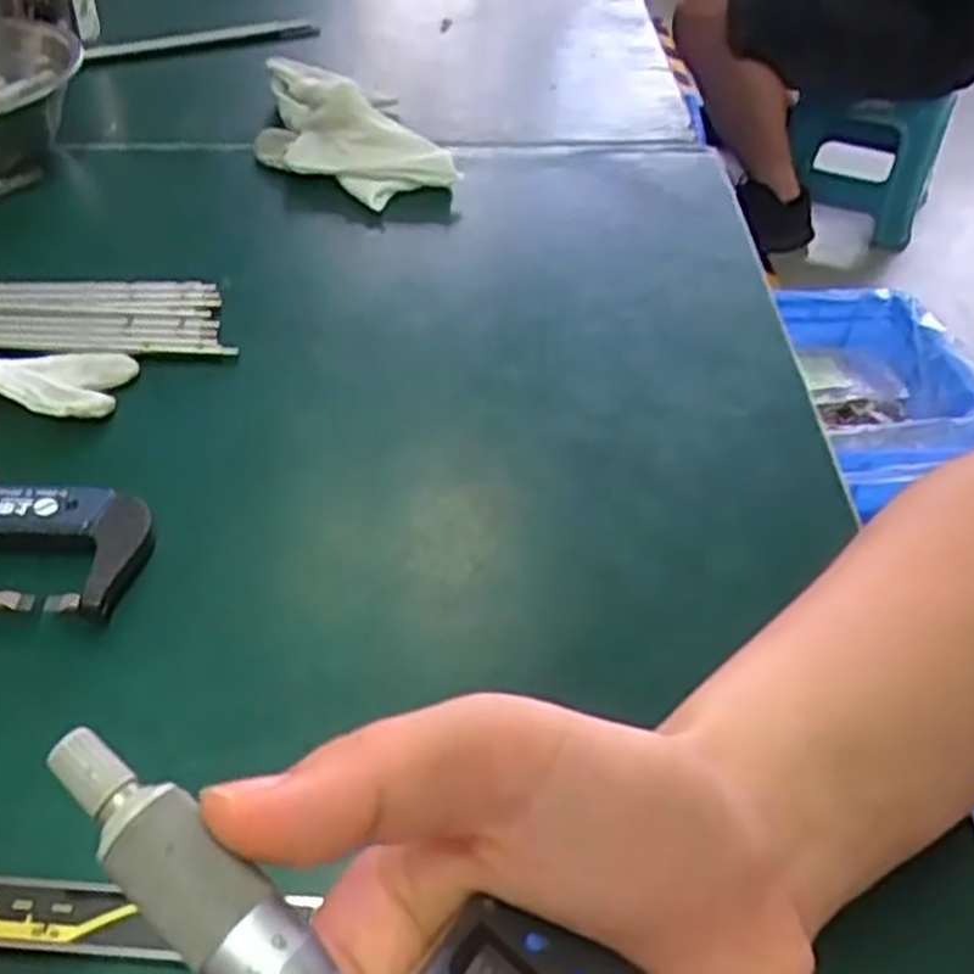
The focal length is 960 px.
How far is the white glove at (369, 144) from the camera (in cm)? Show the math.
Opposite edges: (274, 97), (459, 176)
True span ≈ 10.8 cm
Span in the image = sqrt((459 - 274)^2 + (176 - 97)^2) = 201 px
Distance from the camera = focal length * true span / span in the image = 960 * 10.8 / 201 = 51.6 cm
